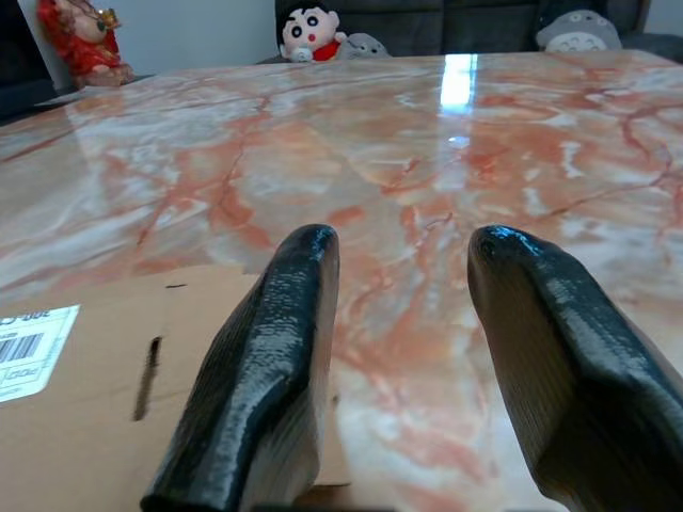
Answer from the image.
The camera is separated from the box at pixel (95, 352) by 16.7 centimetres.
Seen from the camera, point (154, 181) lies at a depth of 34.8 centimetres.
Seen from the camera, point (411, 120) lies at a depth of 44.0 centimetres.
